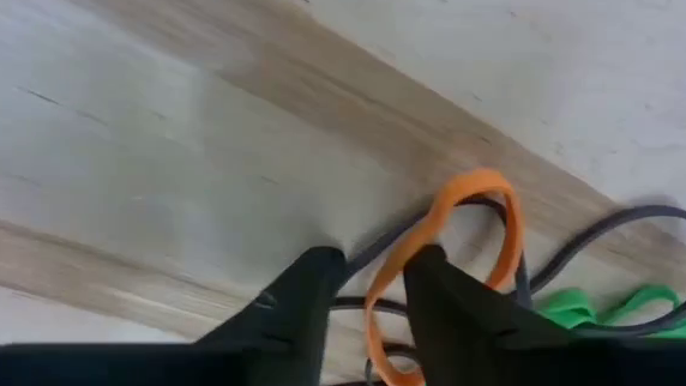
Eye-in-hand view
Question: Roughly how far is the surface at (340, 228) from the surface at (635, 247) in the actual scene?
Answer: Roughly 7.5 centimeters.

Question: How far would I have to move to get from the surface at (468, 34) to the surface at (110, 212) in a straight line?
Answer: approx 8.4 centimeters

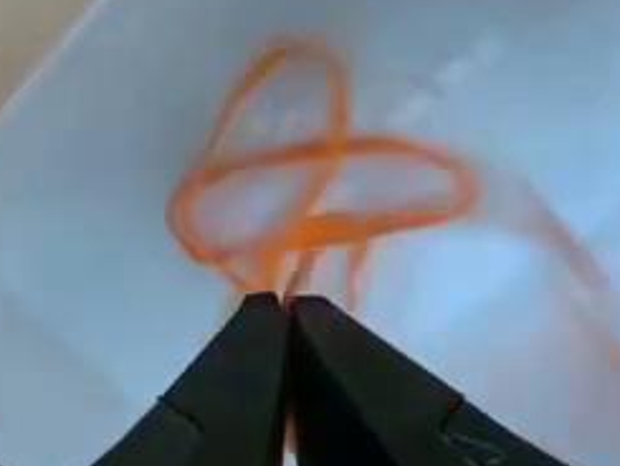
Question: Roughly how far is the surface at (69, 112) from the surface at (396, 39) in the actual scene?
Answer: Roughly 8.8 centimeters.

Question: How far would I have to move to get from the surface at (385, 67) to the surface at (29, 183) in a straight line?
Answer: approx 10.3 centimeters

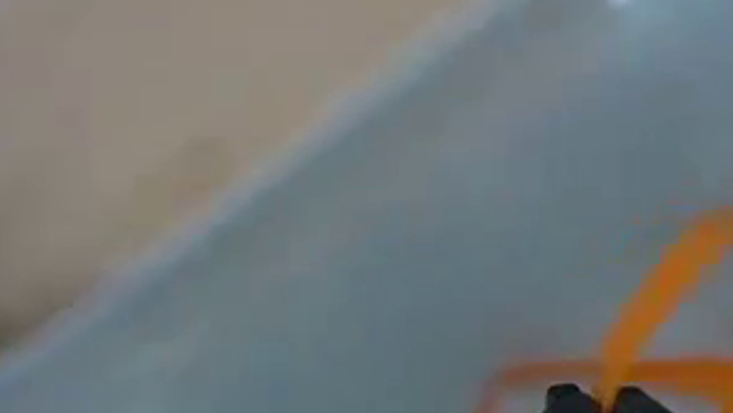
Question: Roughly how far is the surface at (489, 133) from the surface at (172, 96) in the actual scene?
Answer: Roughly 6.0 centimeters.

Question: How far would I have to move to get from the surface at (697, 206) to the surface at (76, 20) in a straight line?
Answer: approx 11.8 centimeters

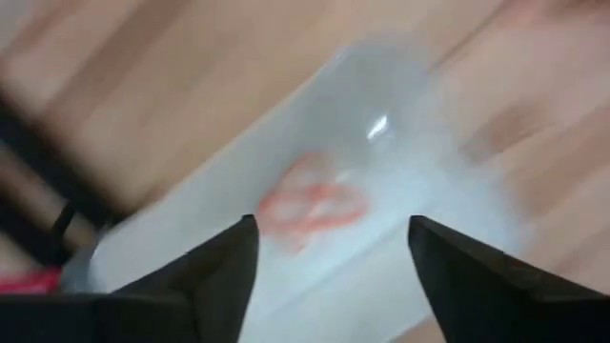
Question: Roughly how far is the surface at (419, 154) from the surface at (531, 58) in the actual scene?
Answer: Roughly 10.5 centimeters.

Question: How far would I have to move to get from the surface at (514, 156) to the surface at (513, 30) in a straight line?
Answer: approx 9.2 centimeters

